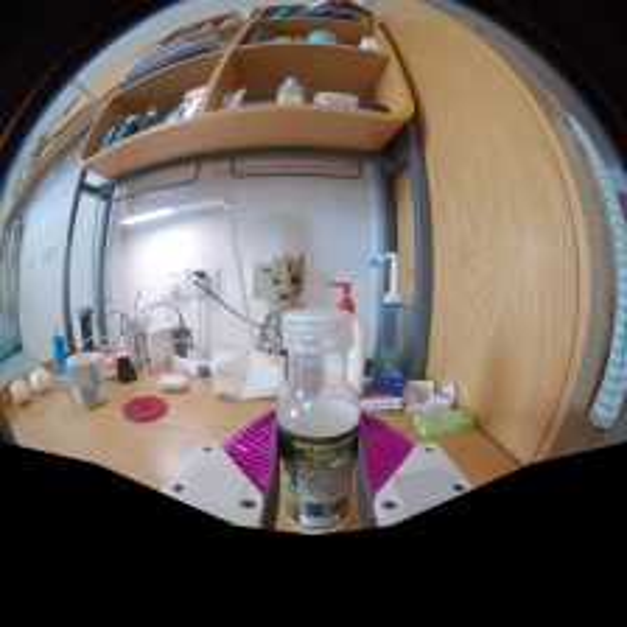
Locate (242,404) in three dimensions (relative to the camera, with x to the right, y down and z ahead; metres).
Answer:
(-0.124, 0.157, 0.382)

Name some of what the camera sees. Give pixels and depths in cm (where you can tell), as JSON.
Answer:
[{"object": "round pink coaster", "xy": [146, 410], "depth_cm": 31.0}, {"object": "clear bottle", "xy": [317, 421]}, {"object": "wooden shelf", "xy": [239, 118], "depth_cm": 32.8}, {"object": "red-capped pump bottle", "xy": [348, 309]}, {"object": "wooden desk", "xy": [141, 454], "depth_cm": 20.3}]

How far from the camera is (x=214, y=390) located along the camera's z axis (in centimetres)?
42.5

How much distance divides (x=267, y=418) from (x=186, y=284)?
580 millimetres

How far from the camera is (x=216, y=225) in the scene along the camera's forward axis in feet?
1.919

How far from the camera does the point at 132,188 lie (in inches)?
21.11

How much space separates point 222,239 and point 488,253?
59.2 centimetres

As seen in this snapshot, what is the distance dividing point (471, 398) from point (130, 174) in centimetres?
89.2

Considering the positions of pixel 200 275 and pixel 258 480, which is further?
pixel 200 275

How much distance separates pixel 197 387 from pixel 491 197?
1.954 ft

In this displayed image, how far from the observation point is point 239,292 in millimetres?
613

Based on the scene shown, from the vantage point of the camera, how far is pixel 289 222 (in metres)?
0.602

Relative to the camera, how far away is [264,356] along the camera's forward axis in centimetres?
41.7

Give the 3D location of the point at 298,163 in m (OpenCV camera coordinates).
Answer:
(-0.043, -0.380, 0.543)

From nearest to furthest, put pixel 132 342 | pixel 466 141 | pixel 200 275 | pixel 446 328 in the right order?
pixel 466 141 < pixel 446 328 < pixel 132 342 < pixel 200 275

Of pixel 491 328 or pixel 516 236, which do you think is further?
pixel 491 328

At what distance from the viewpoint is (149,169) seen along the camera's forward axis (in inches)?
16.60

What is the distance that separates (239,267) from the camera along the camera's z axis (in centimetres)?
60.0
